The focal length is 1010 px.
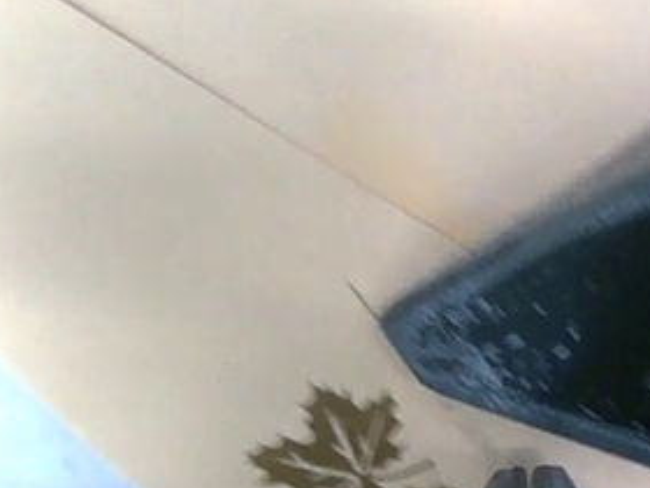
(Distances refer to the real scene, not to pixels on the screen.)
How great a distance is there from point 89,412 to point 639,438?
0.066 meters

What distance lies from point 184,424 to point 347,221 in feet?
0.108

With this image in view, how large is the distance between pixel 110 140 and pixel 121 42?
11 millimetres

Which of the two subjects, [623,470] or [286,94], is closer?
[286,94]

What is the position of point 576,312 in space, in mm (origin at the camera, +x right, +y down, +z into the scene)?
(27, 7, 107)

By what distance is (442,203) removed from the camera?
5.42 inches

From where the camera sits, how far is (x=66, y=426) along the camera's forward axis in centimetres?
12.8

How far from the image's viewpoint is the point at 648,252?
9.8 centimetres

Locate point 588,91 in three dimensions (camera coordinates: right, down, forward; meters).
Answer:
(0.037, -0.022, 0.141)

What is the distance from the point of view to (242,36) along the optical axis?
0.126 meters

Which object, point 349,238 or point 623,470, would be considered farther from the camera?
point 623,470

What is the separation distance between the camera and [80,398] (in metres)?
0.128

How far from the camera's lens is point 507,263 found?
10.9 centimetres

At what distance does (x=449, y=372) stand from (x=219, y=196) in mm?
35

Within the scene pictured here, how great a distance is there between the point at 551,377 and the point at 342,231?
36 millimetres

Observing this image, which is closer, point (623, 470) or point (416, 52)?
point (416, 52)

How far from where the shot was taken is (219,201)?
129mm

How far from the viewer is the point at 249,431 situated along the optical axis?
0.134 meters

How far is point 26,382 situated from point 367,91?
0.054 meters

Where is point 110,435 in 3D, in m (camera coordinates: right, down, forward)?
(-0.025, 0.024, 0.130)

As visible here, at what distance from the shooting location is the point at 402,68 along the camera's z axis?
133 mm
